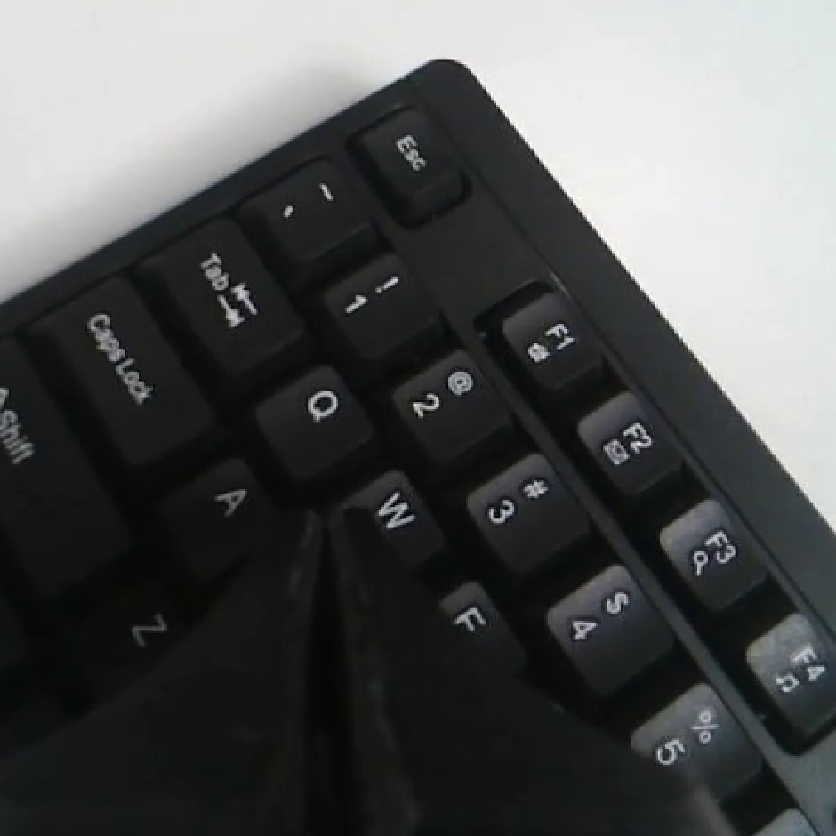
How much more must the gripper move forward for its fingers to be level with the keyboard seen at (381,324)? 2.9 centimeters
L/R offset to the keyboard from the tips? Right: 1.0 centimeters
Estimate the vertical offset, in the gripper's frame, from the end-effector axis to the keyboard. Up: 3.3 centimeters
